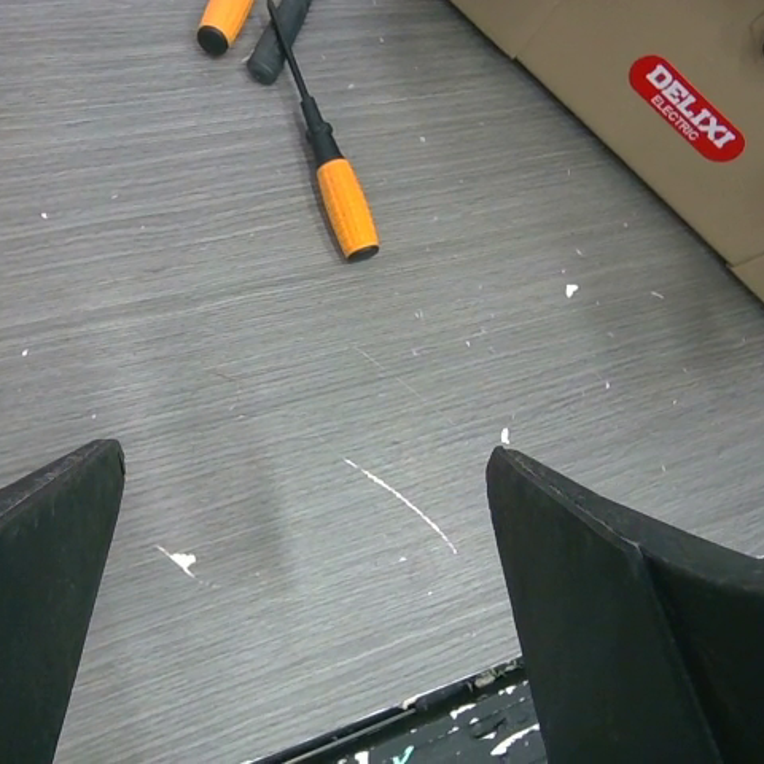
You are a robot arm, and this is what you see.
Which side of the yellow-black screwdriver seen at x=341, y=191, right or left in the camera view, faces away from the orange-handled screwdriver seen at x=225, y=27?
Right.
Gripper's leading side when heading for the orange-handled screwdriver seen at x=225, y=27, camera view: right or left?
Left.
